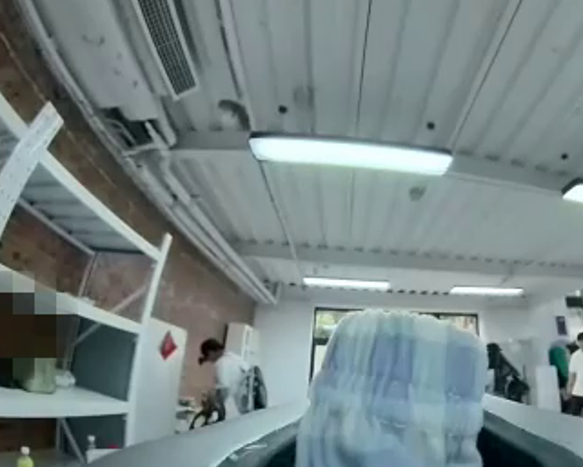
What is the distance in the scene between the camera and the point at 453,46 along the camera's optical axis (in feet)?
3.905

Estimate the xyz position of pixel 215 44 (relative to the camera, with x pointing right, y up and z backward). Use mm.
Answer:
(-515, 1111, -1567)

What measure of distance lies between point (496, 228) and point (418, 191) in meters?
1.195

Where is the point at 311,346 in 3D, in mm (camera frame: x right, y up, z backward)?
(277, -1969, -4668)

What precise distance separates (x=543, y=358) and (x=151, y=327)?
6.362 metres

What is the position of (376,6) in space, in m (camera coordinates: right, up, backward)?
(0.337, 1.164, -1.156)

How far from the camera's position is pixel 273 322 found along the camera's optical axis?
4981 mm

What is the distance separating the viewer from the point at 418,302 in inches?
181.13

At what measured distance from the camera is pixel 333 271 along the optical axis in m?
4.324

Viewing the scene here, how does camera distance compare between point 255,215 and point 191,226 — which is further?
point 255,215

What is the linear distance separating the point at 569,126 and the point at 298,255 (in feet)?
10.855

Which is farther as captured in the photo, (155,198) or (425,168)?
(155,198)

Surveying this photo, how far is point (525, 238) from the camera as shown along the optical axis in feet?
8.455

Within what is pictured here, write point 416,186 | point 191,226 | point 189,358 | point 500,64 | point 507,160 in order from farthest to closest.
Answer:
point 189,358
point 191,226
point 416,186
point 507,160
point 500,64

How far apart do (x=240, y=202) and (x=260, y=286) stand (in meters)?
1.702

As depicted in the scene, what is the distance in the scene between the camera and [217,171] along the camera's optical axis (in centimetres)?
267.3

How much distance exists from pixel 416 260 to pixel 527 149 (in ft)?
7.187

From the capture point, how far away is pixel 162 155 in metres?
2.028

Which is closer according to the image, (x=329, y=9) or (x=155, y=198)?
(x=329, y=9)

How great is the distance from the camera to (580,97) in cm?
103.7

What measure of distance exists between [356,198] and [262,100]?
1282mm

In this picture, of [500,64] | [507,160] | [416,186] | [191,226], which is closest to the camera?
[500,64]

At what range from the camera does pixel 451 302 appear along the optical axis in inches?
175.69
